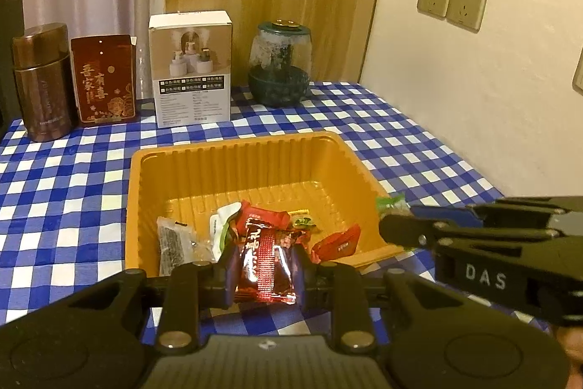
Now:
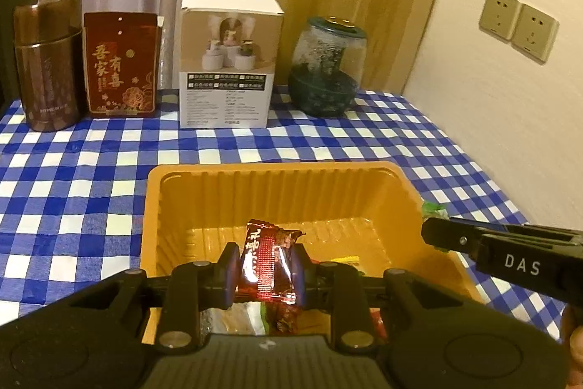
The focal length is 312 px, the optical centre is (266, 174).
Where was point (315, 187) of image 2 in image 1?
[265, 157]
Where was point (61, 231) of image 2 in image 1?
[65, 211]
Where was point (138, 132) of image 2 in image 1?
[123, 134]
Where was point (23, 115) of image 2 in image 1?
[24, 131]
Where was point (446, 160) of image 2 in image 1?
[398, 132]
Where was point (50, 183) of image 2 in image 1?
[53, 178]
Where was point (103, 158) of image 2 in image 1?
[95, 156]
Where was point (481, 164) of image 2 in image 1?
[434, 133]
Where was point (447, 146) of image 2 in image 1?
[400, 121]
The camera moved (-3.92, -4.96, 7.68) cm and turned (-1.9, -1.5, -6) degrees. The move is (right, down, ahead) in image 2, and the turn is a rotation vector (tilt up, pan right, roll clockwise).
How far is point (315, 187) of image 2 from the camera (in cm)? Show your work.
In image 1: (265, 157)
Lens distortion: small
Without the rotation = (265, 157) rotated by (1.9, 1.5, 6) degrees = (275, 147)
Parallax in x = 275 - 315 = -40 px
Pixels from centre = 275 - 266 = 9 px
Depth = (focal length * move right - pixels from centre * move ahead) / parallax = (312 * (-3.92) - 9 * 7.68) / (-40) = (-1223.04 - 69.12) / (-40) = -1292.16 / (-40) = 32.3 cm
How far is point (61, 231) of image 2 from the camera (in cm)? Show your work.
In image 1: (65, 211)
Lens distortion: too large to triangulate
Estimated depth ~ 27.0 cm
